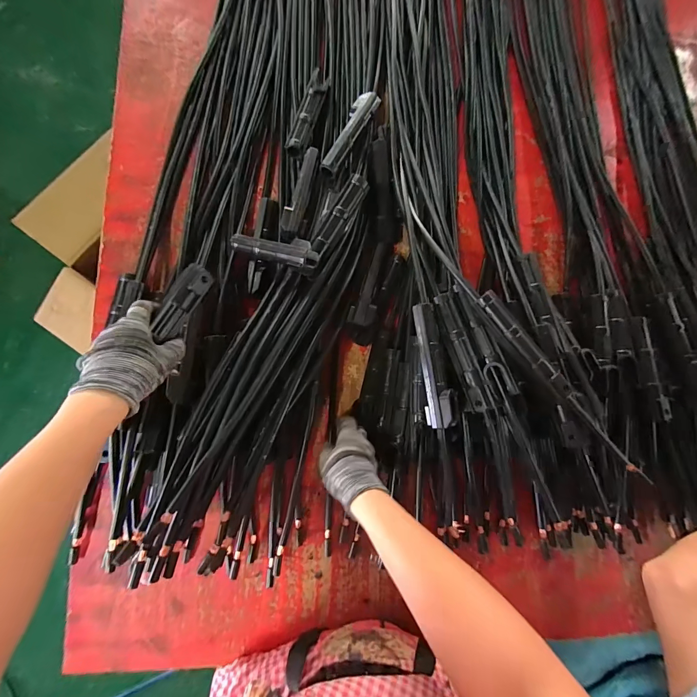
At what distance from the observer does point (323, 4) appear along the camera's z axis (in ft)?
1.961

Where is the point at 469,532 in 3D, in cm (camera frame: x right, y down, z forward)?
(17.9, 27.2, 51.4)

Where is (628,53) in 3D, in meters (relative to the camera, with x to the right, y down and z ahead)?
(0.534, -0.563, 0.665)

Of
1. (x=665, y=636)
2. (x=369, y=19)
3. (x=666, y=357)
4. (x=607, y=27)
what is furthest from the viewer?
(x=607, y=27)

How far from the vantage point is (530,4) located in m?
0.655

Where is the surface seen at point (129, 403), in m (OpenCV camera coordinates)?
(-0.197, 0.049, 0.314)

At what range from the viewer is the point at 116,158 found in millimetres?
530

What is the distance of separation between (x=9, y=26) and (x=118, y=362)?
1.583 m

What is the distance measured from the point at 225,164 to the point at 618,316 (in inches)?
25.75

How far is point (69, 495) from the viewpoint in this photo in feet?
0.920

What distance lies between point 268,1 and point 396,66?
0.237 meters

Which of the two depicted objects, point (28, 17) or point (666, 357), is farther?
point (28, 17)

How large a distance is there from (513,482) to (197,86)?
0.760m

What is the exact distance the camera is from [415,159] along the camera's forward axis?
551 millimetres

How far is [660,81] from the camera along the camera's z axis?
658 mm

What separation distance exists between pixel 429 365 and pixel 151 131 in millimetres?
563

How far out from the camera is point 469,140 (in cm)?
59.8

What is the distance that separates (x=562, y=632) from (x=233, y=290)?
2.349 feet

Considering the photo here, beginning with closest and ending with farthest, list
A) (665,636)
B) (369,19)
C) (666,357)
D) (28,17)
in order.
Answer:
(665,636)
(666,357)
(369,19)
(28,17)

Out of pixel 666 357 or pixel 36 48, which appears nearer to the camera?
pixel 666 357

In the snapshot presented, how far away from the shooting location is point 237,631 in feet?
1.586

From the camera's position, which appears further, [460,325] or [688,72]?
[688,72]

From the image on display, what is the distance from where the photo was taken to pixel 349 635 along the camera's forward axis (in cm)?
42.4
